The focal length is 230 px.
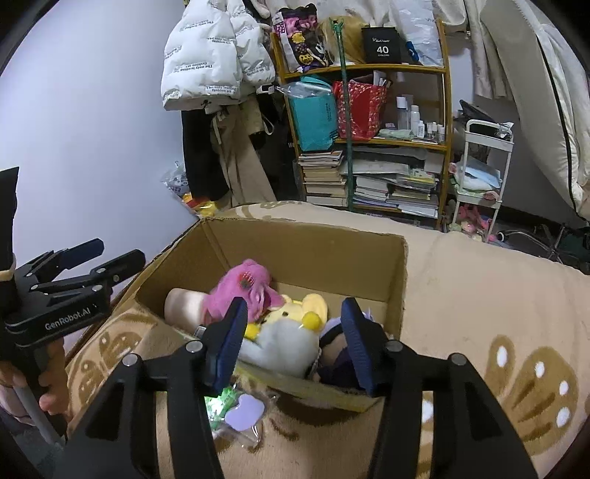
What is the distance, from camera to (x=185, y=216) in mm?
1211

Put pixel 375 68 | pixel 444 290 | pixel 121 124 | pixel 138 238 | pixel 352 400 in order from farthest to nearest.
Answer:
1. pixel 138 238
2. pixel 121 124
3. pixel 375 68
4. pixel 444 290
5. pixel 352 400

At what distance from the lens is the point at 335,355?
0.567 ft

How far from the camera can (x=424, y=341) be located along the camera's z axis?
21.7cm

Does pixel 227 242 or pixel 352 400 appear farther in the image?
pixel 227 242

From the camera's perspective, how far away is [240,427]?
166mm

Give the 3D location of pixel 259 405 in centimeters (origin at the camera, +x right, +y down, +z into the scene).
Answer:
(-3.4, 16.0, 18.3)

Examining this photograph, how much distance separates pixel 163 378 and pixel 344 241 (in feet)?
0.647

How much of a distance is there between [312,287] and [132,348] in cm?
31.8

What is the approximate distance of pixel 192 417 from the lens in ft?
0.144

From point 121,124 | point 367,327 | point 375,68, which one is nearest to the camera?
point 367,327

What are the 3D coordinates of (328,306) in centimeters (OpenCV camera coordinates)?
(4.3, 7.8, 27.8)

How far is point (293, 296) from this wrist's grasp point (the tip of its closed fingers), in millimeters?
175

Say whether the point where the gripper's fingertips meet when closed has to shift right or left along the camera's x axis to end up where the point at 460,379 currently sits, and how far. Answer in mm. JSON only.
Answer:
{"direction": "right", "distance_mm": 52}

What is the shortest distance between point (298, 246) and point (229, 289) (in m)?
0.088

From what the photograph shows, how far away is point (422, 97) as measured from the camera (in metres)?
0.781

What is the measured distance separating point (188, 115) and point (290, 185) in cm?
62.3

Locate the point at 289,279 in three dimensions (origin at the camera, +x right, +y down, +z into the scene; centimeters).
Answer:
(-0.7, 4.7, 30.5)

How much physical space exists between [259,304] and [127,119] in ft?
3.790

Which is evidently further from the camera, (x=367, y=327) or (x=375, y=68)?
(x=375, y=68)

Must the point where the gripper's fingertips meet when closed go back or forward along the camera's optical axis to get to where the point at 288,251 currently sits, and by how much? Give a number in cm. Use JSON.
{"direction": "forward", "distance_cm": 13.6}

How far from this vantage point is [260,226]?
0.256 meters

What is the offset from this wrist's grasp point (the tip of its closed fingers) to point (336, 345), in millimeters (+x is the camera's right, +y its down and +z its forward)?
(35, 49, 50)

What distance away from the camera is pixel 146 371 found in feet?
0.197

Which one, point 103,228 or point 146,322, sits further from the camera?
point 103,228

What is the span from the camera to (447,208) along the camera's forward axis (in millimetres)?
875

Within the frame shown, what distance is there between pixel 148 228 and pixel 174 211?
0.596 feet
